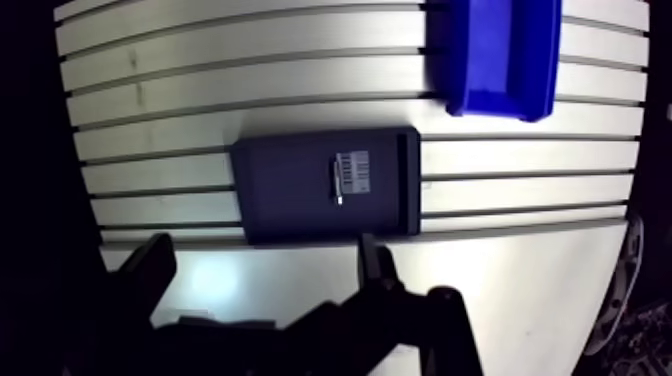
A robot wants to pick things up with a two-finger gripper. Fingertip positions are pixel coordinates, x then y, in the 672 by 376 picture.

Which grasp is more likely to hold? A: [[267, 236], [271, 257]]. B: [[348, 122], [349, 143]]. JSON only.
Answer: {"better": "B", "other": "off_balance"}

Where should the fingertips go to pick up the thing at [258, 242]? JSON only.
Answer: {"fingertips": [[333, 231], [335, 253]]}

